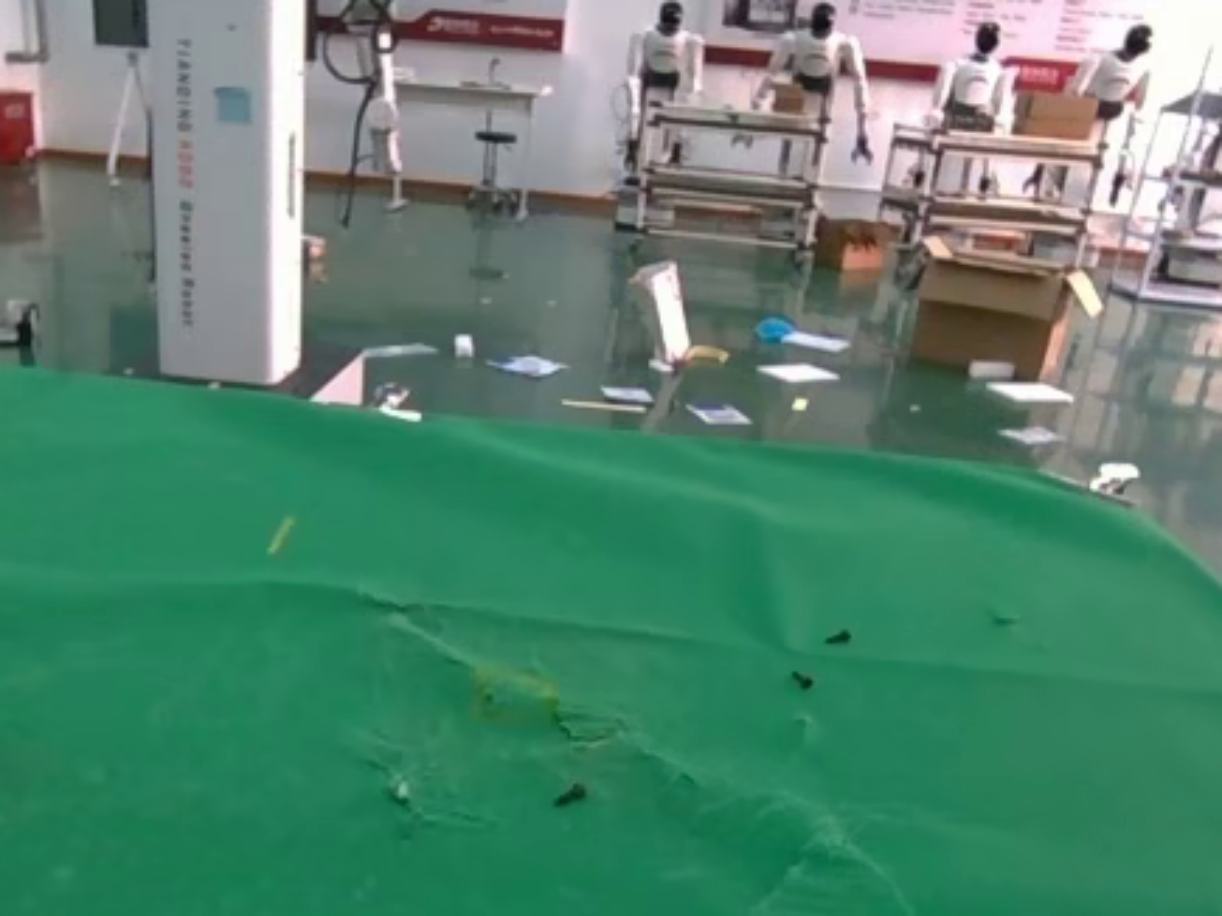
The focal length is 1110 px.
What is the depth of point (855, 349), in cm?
441.6
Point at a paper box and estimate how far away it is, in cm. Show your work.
Pixel: (846, 245)
Edge pixels: (815, 243), (893, 248)
Apparent size = √((893 - 815)² + (248 - 243)²) = 78 px
Real size ≈ 43.3 cm
Distance = focal length × real size / apparent size = 1110 × 43.3 / 78 = 616.2 cm
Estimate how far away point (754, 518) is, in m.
0.68
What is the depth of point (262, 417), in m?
0.80
